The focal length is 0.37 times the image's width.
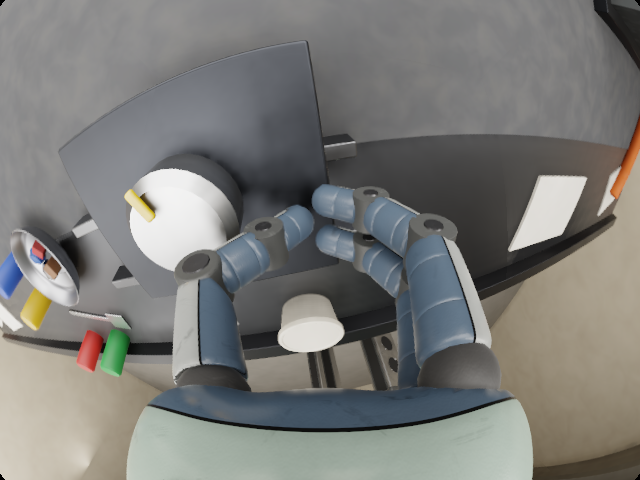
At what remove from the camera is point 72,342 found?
16.09 inches

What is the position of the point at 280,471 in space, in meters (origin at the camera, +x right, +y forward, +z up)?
(-0.005, 0.019, -0.028)

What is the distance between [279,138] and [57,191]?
1.120 ft

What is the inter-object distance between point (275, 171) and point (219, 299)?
7.2cm

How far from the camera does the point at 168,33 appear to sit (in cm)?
12.3

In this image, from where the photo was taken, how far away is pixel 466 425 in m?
0.023

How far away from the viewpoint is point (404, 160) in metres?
0.252

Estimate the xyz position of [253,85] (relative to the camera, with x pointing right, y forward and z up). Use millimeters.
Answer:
(-30, 88, 69)

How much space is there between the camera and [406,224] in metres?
0.080

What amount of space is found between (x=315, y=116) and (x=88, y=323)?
0.674 meters

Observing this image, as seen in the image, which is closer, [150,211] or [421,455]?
[421,455]

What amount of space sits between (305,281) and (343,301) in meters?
0.091

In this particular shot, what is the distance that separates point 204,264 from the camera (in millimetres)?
81

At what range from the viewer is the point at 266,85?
0.089 m

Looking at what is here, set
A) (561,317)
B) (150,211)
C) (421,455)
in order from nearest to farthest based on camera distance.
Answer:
(421,455) < (150,211) < (561,317)

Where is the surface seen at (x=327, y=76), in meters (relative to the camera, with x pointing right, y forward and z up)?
(0.007, 0.180, 0.147)

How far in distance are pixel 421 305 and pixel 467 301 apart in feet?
0.038

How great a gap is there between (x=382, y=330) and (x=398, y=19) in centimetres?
47.8

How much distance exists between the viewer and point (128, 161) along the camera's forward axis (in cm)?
9.5

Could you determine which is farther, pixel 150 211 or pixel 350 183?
pixel 350 183

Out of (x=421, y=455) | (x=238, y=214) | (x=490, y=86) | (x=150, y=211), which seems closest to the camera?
(x=421, y=455)

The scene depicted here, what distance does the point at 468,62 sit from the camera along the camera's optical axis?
0.569 feet

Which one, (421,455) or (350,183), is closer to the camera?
(421,455)
